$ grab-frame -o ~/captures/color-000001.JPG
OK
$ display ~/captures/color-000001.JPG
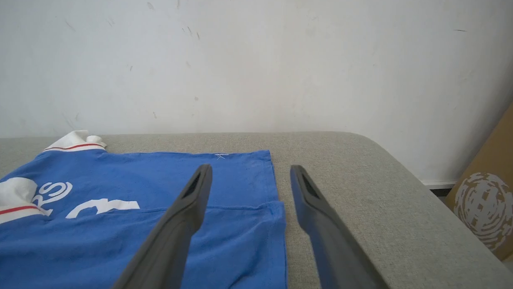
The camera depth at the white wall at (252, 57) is 50.3 centimetres.
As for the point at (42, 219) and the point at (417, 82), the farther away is the point at (417, 82).
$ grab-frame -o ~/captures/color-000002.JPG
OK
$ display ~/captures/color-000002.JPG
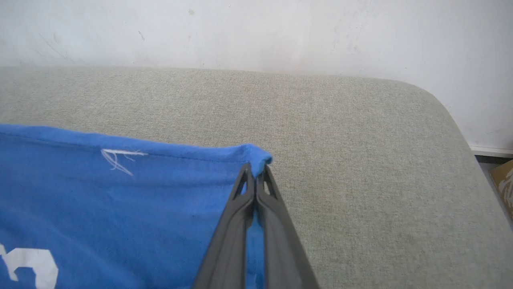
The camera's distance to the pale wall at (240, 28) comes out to 37.9 centimetres.
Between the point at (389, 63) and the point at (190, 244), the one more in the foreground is the point at (190, 244).
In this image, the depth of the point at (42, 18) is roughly 40.3 centimetres.
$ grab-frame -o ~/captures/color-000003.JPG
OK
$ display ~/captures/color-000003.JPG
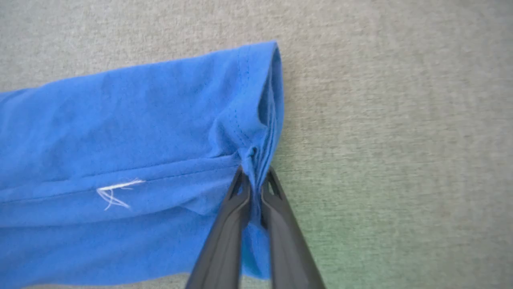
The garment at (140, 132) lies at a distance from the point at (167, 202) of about 4.0 centimetres.
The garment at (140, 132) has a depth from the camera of 10.4 centimetres.
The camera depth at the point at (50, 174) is 10.6 centimetres.
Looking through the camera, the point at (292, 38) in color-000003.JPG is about 11.7 centimetres away.
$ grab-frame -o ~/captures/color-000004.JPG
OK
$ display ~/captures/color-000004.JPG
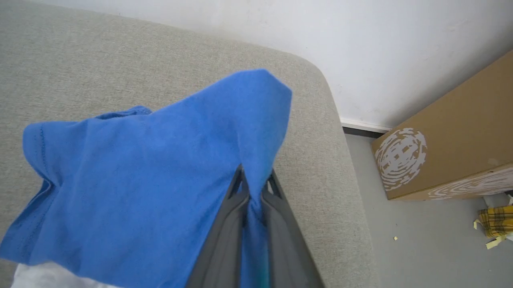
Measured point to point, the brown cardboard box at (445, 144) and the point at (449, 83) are 20.0 centimetres apart.
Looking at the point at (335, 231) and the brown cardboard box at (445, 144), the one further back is the brown cardboard box at (445, 144).
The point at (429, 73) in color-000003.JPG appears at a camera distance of 10.8 centimetres.
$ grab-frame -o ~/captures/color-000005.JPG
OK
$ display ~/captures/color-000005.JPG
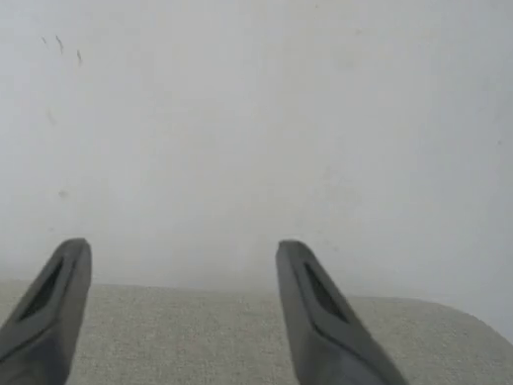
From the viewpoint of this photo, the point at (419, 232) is 59.1 centimetres away.
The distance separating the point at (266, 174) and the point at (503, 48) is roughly 26.1 centimetres.
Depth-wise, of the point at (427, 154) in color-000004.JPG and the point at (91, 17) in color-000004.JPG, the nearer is the point at (91, 17) in color-000004.JPG.
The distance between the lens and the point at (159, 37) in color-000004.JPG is 31.2 centimetres.
